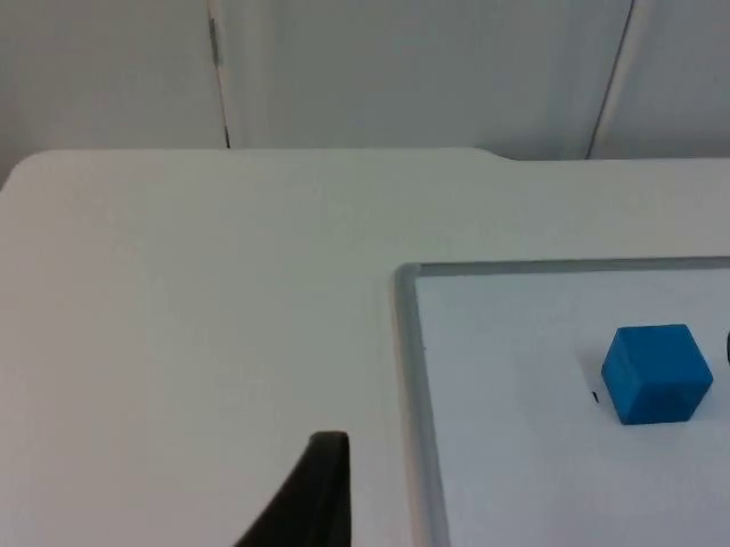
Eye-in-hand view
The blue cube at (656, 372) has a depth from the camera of 46.7 centimetres.
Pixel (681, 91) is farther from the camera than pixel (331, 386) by 23.8 centimetres.
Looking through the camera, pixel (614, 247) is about 64.2 centimetres away.
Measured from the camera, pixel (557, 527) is 43.8 centimetres away.
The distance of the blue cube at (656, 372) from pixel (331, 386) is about 22.3 centimetres.
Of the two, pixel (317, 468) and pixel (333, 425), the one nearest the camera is pixel (317, 468).
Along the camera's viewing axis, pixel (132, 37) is 65.1 centimetres out.
